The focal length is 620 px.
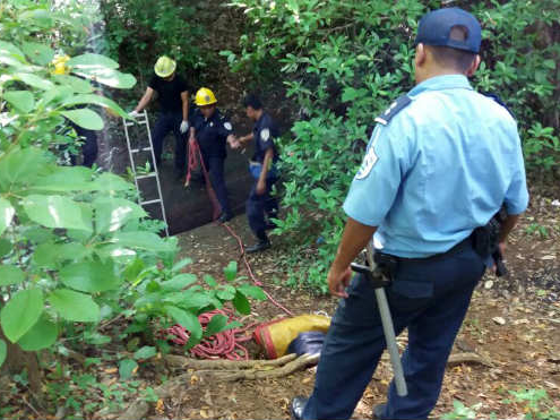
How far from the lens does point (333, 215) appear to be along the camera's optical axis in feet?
17.8

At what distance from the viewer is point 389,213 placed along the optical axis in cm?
249

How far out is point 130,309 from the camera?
3.10 metres

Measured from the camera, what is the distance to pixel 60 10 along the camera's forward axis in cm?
342

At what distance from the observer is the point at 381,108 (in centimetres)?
491

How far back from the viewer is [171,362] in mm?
3269

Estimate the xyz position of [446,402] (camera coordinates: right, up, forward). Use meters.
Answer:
(0.93, -1.07, 3.48)

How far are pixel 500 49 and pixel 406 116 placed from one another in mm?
3574

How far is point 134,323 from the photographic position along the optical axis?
324 cm

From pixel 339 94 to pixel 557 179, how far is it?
269 cm

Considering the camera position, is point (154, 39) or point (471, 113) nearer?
point (471, 113)

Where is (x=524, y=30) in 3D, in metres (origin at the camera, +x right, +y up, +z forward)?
(2.22, 1.64, 5.71)

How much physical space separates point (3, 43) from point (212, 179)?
6367 mm

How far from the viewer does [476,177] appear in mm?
2409

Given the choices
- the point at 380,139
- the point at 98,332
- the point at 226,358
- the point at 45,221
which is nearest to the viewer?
the point at 45,221

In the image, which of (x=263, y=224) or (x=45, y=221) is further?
(x=263, y=224)

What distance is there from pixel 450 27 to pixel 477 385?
2292 mm

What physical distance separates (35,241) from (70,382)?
0.89m

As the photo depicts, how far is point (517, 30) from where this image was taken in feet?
17.6

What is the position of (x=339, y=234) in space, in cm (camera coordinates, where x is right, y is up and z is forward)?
(48, -20, 497)

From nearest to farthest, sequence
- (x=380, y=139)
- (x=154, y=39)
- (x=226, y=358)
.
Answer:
(x=380, y=139)
(x=226, y=358)
(x=154, y=39)

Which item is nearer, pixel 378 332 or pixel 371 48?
pixel 378 332

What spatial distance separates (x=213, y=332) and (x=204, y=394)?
1.64ft
